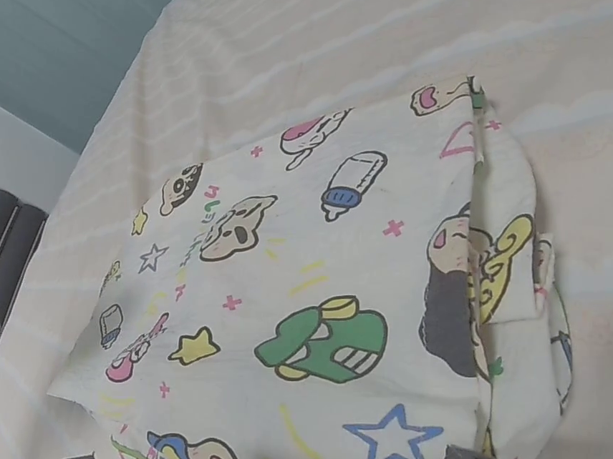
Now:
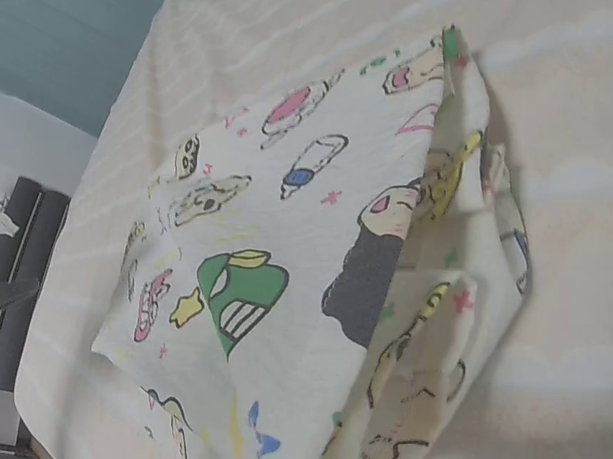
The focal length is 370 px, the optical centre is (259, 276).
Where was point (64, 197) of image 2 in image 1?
[41, 215]
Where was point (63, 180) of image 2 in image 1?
[41, 196]
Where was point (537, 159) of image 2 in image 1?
[585, 248]
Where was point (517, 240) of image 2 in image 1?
[561, 343]
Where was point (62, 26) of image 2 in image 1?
[52, 38]
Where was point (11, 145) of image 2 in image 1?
out of view
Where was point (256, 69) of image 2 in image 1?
[254, 104]
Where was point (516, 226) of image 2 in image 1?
[561, 326]
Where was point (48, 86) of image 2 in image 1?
[32, 98]
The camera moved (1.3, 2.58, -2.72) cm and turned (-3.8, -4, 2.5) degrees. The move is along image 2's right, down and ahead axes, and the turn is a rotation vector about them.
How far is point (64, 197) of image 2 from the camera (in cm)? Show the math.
Same point in image 1: (41, 215)
Lens distortion: too large to triangulate
Depth by eye ≈ 205.2 cm
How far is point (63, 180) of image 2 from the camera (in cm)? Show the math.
Same point in image 1: (41, 196)
Lens distortion: too large to triangulate
Depth by eye ≈ 205.5 cm
